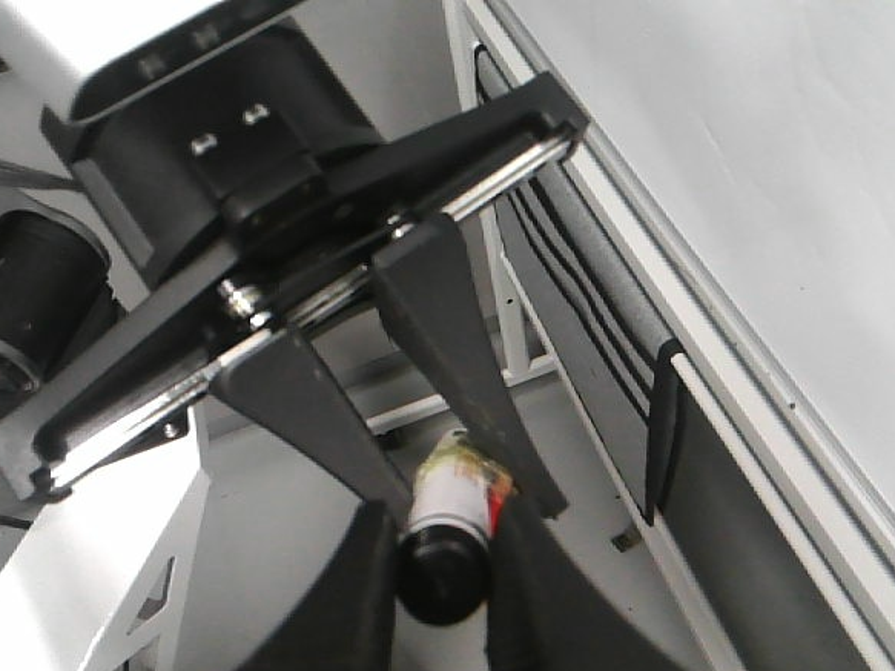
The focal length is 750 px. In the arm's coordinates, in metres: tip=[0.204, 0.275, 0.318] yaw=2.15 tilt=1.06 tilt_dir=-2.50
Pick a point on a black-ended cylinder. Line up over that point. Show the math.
Black-ended cylinder: at (445, 536)
Spot straight below the gripper: (452, 556)
Offset right in the picture ≈ 0.001 m
Offset up in the picture ≈ -0.006 m, ignoring height (the point only appears above the landing spot because of the viewpoint)
Picture right, in the arm's axes = (cos(yaw), sin(yaw)) = (cos(2.15), sin(2.15)) = (-0.547, 0.837)
Picture up, in the arm's axes = (-sin(yaw), cos(yaw)) = (-0.837, -0.547)
Move = offset right × picture right + offset up × picture up = 0.001 × (-0.547, 0.837) + (-0.006) × (-0.837, -0.547) = (0.004, 0.004) m
New position = tip + move = (0.204, 0.275) + (0.004, 0.004) = (0.208, 0.279) m
Length of the move = √(0.004² + 0.004²) = 0.006 m
Lined up before the move (within 0.02 m)? 0.006 < 0.02, so yes
